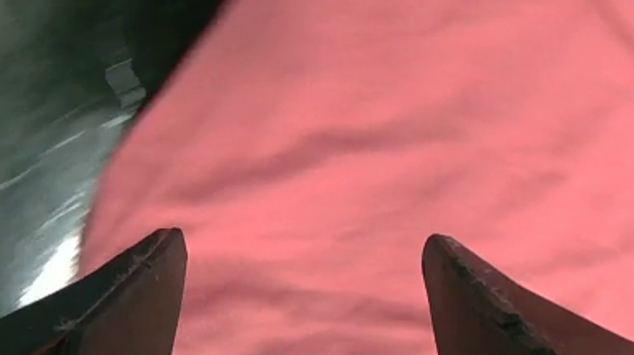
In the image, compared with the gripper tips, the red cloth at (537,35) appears higher.
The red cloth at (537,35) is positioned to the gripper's right.
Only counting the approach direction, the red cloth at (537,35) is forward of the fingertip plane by 0.114 m.
